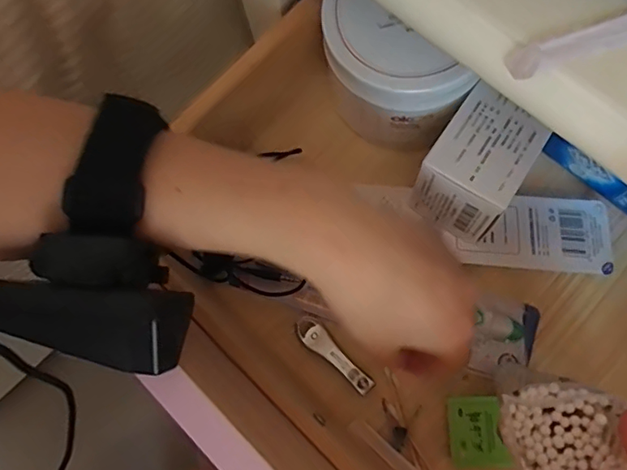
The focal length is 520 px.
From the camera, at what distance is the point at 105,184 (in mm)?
190

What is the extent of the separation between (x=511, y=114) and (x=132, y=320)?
0.748 feet

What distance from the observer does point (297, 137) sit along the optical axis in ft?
1.337

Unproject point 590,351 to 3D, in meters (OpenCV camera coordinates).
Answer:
(0.177, 0.074, 0.324)

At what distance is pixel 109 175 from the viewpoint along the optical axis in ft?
0.626

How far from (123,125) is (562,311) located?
0.287 metres

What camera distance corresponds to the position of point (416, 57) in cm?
28.4

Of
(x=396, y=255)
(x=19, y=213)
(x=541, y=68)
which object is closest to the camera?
(x=541, y=68)

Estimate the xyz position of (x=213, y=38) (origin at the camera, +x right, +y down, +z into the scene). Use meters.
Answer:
(-0.073, -0.144, 0.375)

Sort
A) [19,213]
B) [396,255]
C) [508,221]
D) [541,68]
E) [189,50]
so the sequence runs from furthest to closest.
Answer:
[189,50] → [508,221] → [396,255] → [19,213] → [541,68]

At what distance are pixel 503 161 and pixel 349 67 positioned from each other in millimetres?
102

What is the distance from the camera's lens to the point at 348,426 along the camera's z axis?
326 mm

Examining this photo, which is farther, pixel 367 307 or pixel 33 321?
pixel 367 307

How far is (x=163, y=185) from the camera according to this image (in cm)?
19.8

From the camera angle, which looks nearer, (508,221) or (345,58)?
(345,58)

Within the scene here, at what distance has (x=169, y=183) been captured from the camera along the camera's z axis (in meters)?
0.198

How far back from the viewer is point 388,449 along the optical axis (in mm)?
323

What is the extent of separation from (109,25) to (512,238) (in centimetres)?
29.2

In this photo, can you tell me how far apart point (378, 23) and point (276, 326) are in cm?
20.1

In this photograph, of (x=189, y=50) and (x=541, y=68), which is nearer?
(x=541, y=68)

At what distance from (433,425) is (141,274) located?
22.0 centimetres

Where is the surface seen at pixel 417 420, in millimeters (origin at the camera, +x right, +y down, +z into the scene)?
(66, 116, 328)

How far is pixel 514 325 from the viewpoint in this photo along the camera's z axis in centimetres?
32.6
